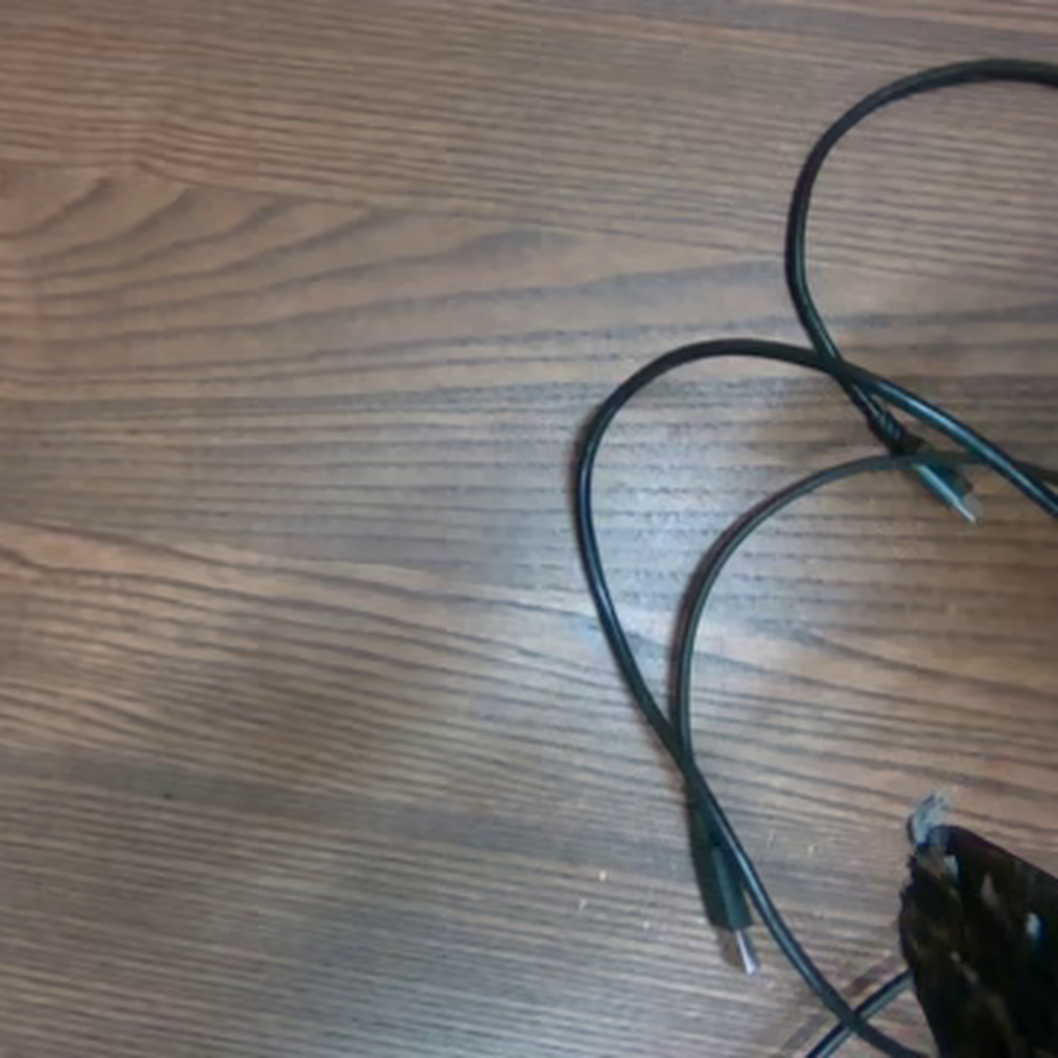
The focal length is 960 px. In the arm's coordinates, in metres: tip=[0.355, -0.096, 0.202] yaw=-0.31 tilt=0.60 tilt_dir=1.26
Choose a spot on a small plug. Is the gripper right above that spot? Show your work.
Small plug: pixel (724, 897)
Spot straight below the gripper: (445, 732)
Gap right in the picture ≈ 0.085 m
Gap up in the picture ≈ -0.049 m
Picture right, in the arm's axes = (cos(yaw), sin(yaw)) = (cos(-0.31), sin(-0.31)) = (0.952, -0.305)
Picture up, in the arm's axes = (-sin(yaw), cos(yaw)) = (0.305, 0.952)
Move = gap right * picture right + gap up * picture up = 0.085 * (0.952, -0.305) + (-0.049) * (0.305, 0.952) = (0.066, -0.073) m
New position = tip + move = (0.355, -0.096) + (0.066, -0.073) = (0.421, -0.169) m
Length of the move = sqrt(0.066^2 + (-0.073)^2) = 0.098 m
Lined up (within 0.02 m)? 0.098 >= 0.02, so no
